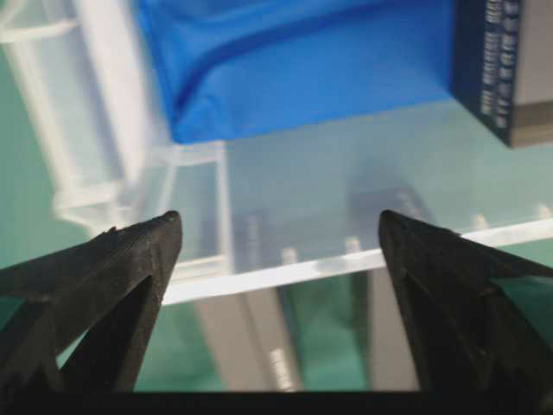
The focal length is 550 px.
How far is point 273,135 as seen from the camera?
36.5 cm

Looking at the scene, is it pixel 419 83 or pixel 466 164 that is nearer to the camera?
pixel 466 164

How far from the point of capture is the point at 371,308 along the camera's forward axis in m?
0.370

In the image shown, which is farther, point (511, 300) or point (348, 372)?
point (348, 372)

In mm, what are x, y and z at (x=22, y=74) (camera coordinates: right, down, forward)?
(-92, -48, 206)

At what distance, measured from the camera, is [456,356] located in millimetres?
127

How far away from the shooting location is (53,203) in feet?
1.343

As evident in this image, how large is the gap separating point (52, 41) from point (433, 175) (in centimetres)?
20.1

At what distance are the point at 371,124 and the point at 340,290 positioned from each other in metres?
0.169

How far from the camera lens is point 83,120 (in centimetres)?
21.5

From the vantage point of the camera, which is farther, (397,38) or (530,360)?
(397,38)

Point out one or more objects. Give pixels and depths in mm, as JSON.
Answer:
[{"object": "box", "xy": [505, 69], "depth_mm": 274}]

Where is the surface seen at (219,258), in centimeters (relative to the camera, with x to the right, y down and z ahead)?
(-2.4, 2.7, 26.3)

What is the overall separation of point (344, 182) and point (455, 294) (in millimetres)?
205

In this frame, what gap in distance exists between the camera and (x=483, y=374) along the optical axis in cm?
10.1

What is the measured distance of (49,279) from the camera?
10.5 cm

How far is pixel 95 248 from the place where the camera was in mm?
125

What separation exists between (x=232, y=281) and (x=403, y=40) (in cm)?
19.2
